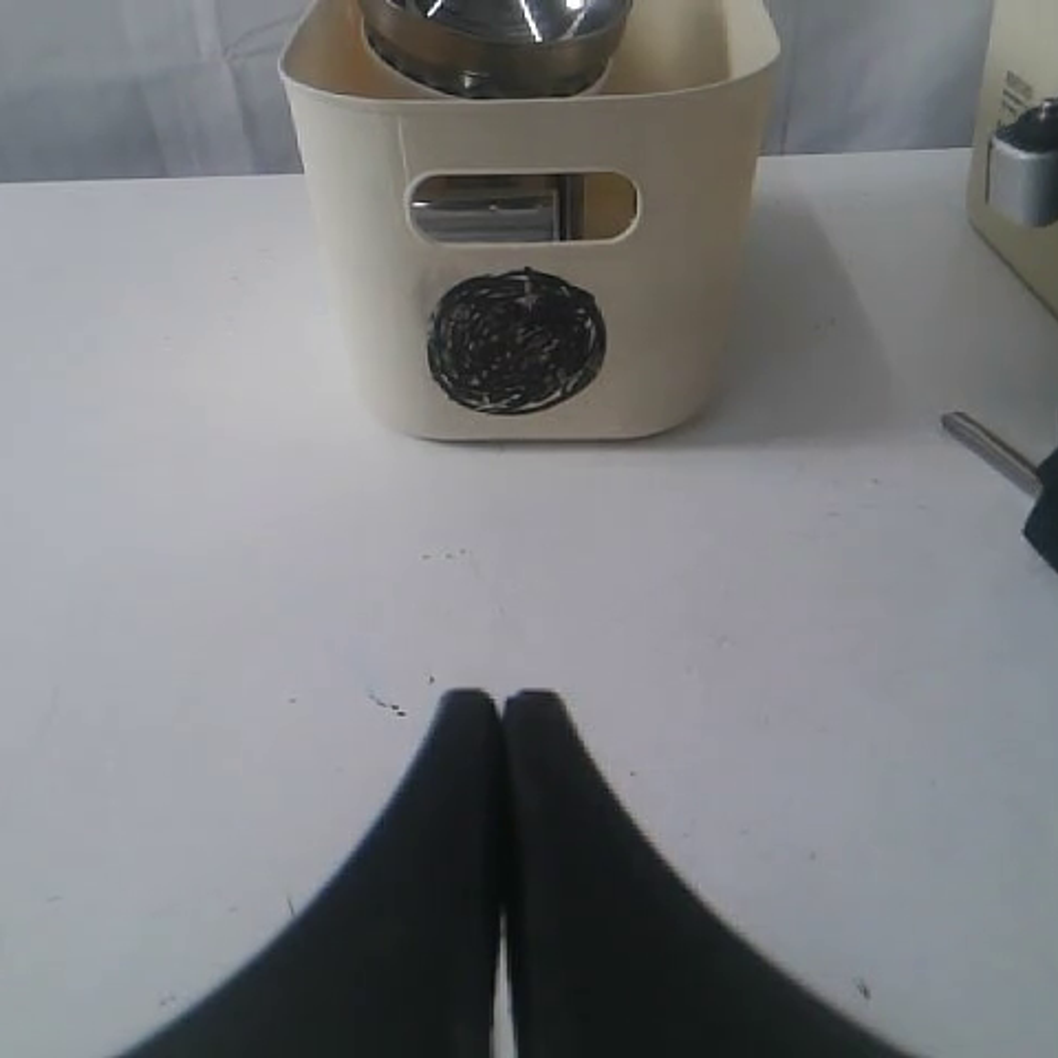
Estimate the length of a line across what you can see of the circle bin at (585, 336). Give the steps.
Actual size ≈ 15.7 cm
Edges: (316, 220), (746, 220)
Size in pixels = 746 − 316 = 430 px
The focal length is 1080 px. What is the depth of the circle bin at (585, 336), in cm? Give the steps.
Depth = focal length × actual size / size in pixels = 1080 × 15.7 / 430 = 39.4 cm
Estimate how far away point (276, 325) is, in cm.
53.9
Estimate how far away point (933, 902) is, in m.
0.27
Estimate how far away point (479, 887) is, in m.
0.08
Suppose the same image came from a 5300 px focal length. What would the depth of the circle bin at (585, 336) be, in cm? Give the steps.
Depth = focal length × actual size / size in pixels = 5300 × 15.7 / 430 = 193.5 cm
